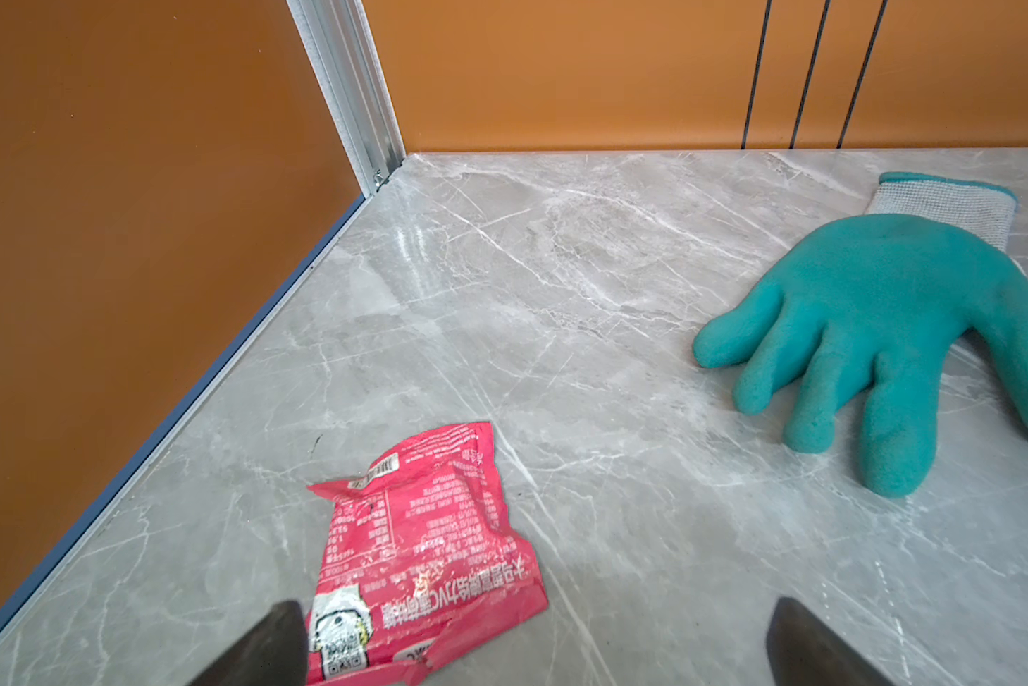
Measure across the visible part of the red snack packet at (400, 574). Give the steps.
True size ≈ 7.4 cm
Edge pixels: (366, 472), (433, 671)
Size in the image = √((433 − 366)² + (671 − 472)²) = 210 px
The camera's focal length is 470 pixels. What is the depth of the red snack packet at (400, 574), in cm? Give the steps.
Depth = focal length × true size ÷ size in the image = 470 × 7.4 ÷ 210 = 16.6 cm
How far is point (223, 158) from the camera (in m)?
0.317
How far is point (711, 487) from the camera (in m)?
0.188
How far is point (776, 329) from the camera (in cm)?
20.9
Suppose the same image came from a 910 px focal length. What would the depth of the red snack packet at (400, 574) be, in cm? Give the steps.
Depth = focal length × true size ÷ size in the image = 910 × 7.4 ÷ 210 = 32.1 cm
